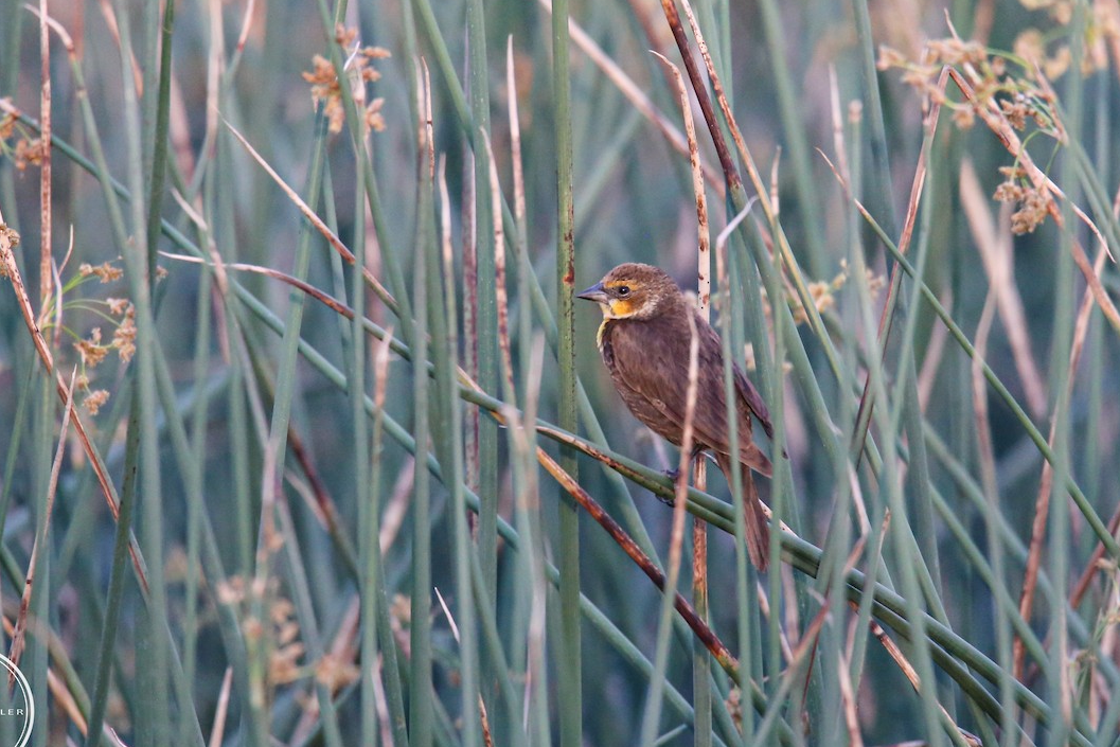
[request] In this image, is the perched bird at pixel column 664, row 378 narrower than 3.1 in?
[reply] Yes.
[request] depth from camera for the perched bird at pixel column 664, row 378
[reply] The camera is separated from the perched bird at pixel column 664, row 378 by 858 mm.
